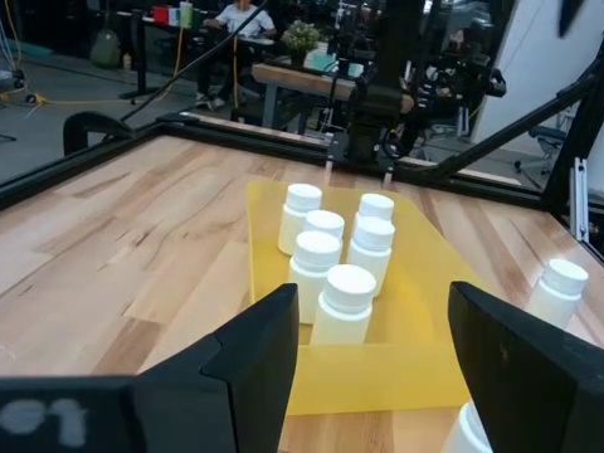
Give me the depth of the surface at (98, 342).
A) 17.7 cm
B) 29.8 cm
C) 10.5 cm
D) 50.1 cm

B) 29.8 cm

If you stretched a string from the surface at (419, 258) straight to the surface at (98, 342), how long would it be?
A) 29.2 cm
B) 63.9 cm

A) 29.2 cm

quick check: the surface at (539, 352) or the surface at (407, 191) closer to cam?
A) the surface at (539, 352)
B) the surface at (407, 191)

A) the surface at (539, 352)

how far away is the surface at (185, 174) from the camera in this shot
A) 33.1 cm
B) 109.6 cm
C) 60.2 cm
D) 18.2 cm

C) 60.2 cm

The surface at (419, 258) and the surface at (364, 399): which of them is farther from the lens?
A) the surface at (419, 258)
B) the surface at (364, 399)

A) the surface at (419, 258)

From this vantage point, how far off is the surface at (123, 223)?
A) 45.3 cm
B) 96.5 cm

A) 45.3 cm

